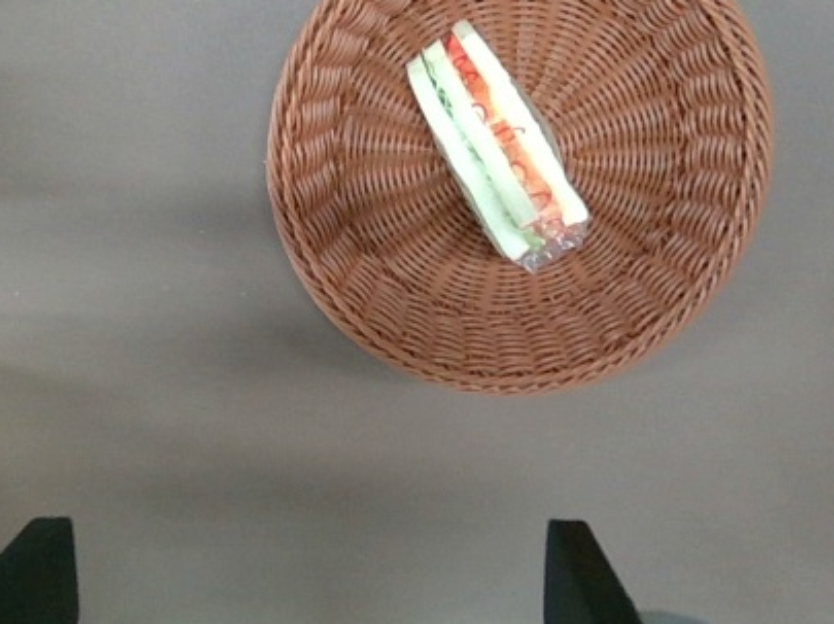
Q1. In gripper-forward terms, how far away is the basket at (624,38) from the tips?
A1. 35.0 cm

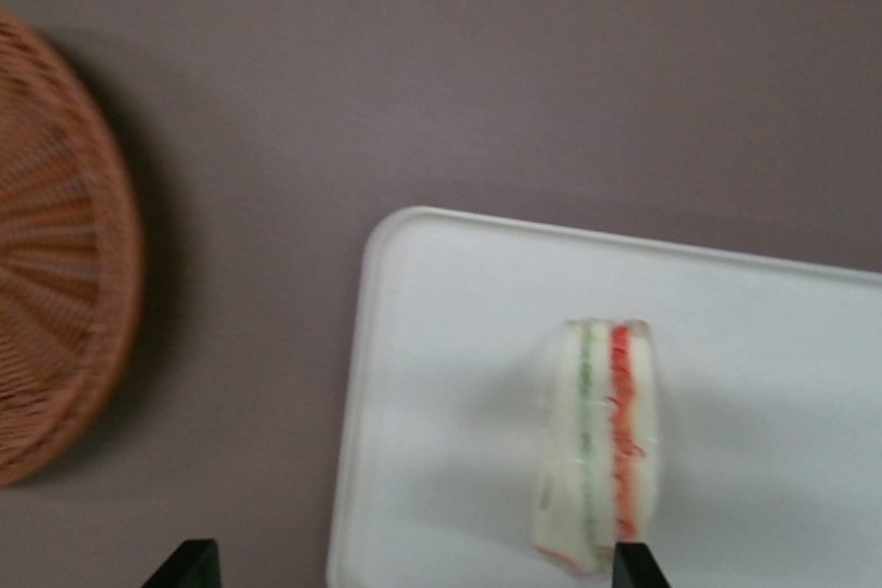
Q2. In gripper-forward terms, how far away is the basket at (30,240) from the tips?
A2. 25.5 cm

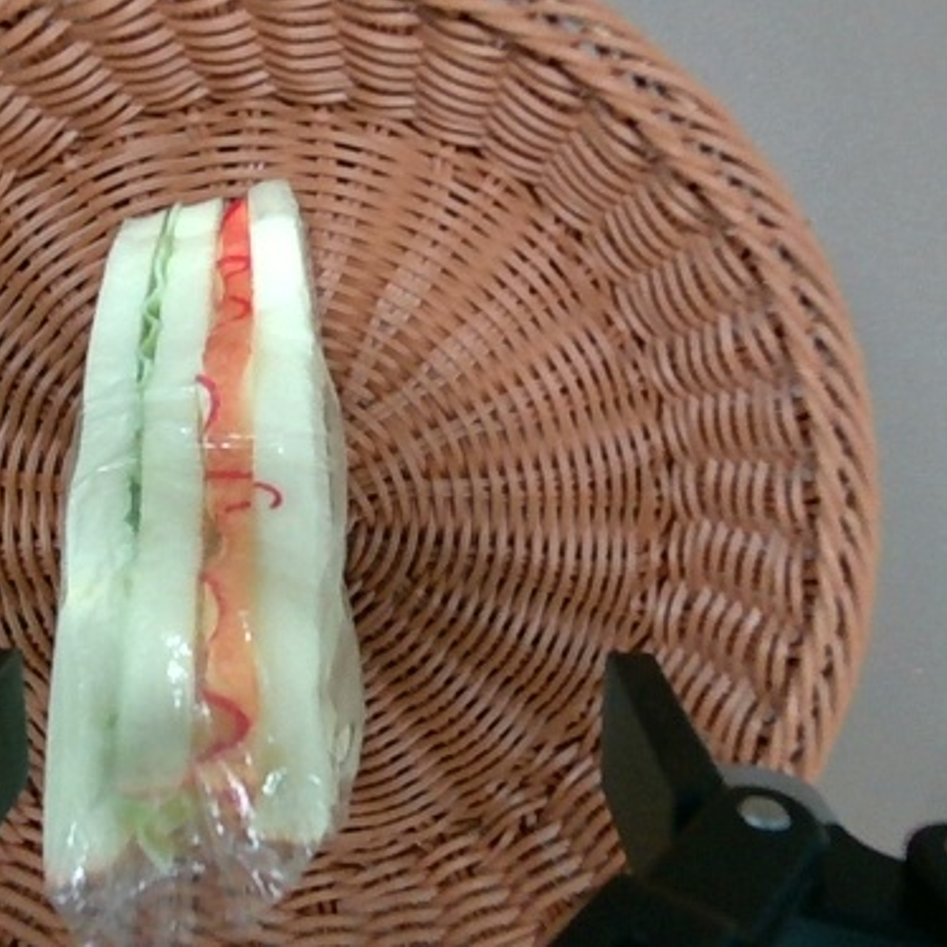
Q3. In gripper-forward terms, how far away is the basket at (593,353) from the tips?
A3. 11.3 cm

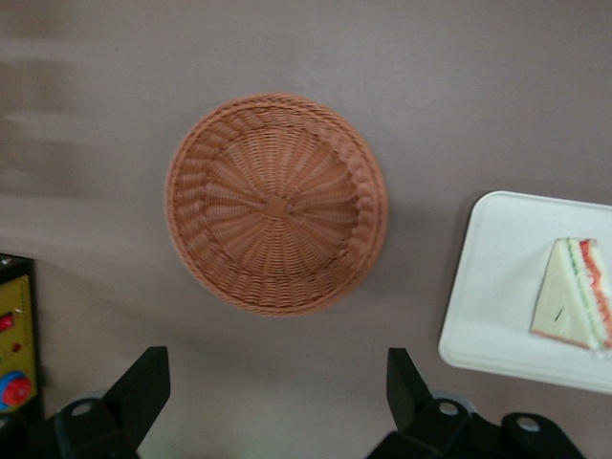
Q4. In gripper-forward terms, how far away is the basket at (277,206) from the tips?
A4. 36.5 cm

